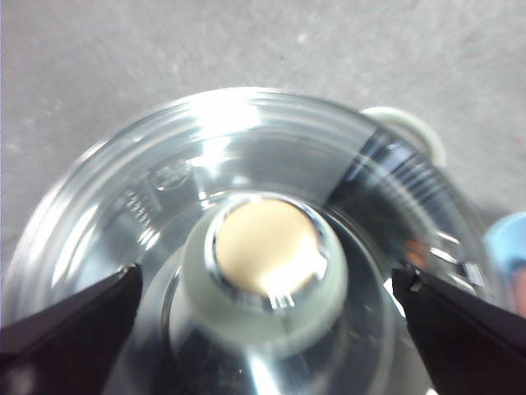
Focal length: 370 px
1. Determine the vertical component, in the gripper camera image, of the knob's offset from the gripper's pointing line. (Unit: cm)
Up: 0.4 cm.
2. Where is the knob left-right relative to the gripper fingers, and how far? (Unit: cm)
Left: 0.2 cm.
